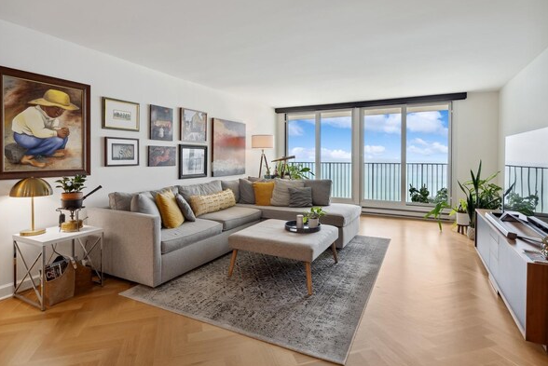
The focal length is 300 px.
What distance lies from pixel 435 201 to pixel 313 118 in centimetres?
318

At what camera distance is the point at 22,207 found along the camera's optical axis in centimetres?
277

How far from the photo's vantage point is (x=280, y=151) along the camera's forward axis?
739cm

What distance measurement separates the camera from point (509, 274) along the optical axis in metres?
2.31

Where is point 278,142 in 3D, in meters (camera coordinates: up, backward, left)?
(1.02, -7.42, -0.11)

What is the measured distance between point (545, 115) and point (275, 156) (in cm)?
504

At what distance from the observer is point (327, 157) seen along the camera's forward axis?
706 centimetres

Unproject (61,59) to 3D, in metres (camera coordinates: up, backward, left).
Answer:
(1.25, -3.00, 2.14)

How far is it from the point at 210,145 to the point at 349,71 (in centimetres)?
250

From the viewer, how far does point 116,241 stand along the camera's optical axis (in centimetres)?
296

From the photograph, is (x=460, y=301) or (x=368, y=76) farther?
(x=368, y=76)

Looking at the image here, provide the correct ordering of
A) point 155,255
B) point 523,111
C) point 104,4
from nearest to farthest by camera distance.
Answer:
point 104,4 → point 155,255 → point 523,111

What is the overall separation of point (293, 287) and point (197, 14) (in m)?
2.56

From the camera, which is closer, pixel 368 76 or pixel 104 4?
pixel 104 4

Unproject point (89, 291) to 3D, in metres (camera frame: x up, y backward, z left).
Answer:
(-1.01, -2.79, 1.72)

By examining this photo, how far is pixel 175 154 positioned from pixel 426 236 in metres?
4.08

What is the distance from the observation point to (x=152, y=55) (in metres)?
3.44

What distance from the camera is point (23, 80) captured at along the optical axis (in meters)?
2.70

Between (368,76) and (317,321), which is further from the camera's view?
(368,76)

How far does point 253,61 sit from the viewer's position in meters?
3.66

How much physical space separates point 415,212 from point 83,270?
5740 millimetres

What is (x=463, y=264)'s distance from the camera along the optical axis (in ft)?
11.4

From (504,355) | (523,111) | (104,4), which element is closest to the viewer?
(504,355)
